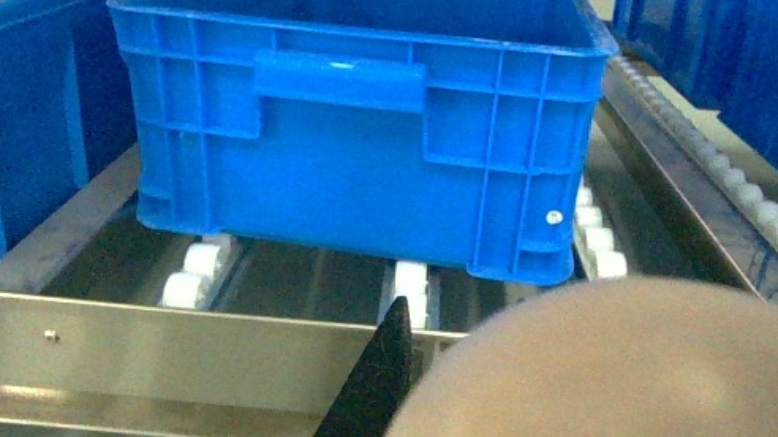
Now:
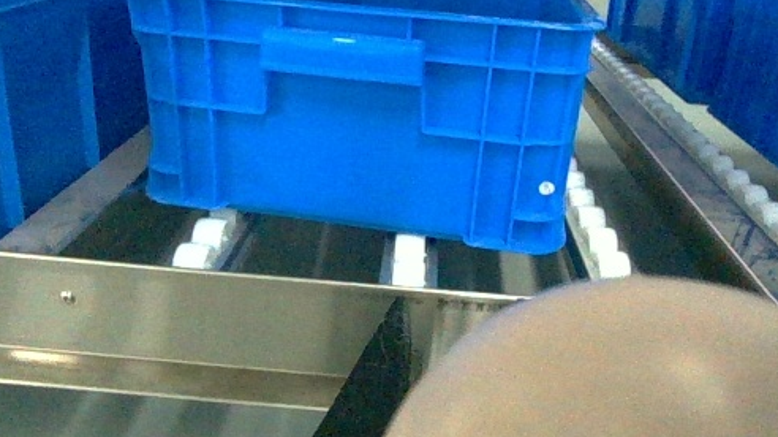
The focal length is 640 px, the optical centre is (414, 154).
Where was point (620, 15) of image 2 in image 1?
[626, 12]
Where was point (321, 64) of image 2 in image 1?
[317, 89]
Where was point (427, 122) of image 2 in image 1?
[430, 149]
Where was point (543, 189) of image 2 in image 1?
[550, 218]
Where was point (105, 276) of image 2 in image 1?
[89, 315]
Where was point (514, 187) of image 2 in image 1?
[520, 217]
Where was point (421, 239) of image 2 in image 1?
[423, 267]
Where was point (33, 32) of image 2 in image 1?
[14, 54]
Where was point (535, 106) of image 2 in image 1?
[543, 134]
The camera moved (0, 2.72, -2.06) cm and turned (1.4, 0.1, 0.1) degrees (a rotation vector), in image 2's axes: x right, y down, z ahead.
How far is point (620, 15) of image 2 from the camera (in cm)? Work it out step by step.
Same point in image 1: (626, 12)
Lens distortion: small
With the camera's turn undone = (626, 12) rotated by (-1.4, -0.1, -0.1) degrees = (623, 28)
Disparity in y = 28 - 15 = 13 px
Pixels from centre = 28 - 154 = -126 px
Depth = (focal length · move down - pixels from centre · move ahead) / disparity = (640 · 2.72 - (-126) · (-2.06)) / 13 = (1740.8 - 259.56) / 13 = 1481.24 / 13 = 113.9 cm
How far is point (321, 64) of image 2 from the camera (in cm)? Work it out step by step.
Same point in image 1: (317, 89)
Lens distortion: small
With the camera's turn undone = (317, 89) rotated by (-1.4, -0.1, -0.1) degrees = (316, 105)
Disparity in y = 105 - 64 = 41 px
Pixels from centre = 105 - 154 = -49 px
Depth = (focal length · move down - pixels from centre · move ahead) / disparity = (640 · 2.72 - (-49) · (-2.06)) / 41 = (1740.8 - 100.94) / 41 = 1639.86 / 41 = 40.0 cm
